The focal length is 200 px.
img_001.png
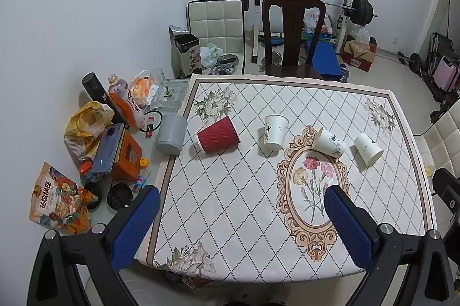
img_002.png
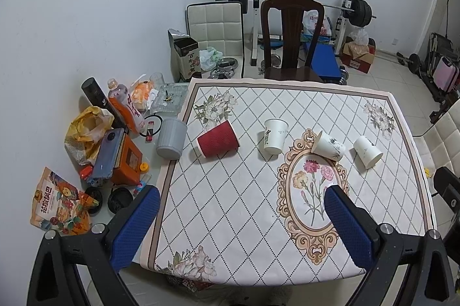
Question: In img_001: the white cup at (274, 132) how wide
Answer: 6.2 centimeters

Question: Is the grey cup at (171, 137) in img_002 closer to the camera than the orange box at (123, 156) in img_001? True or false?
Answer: false

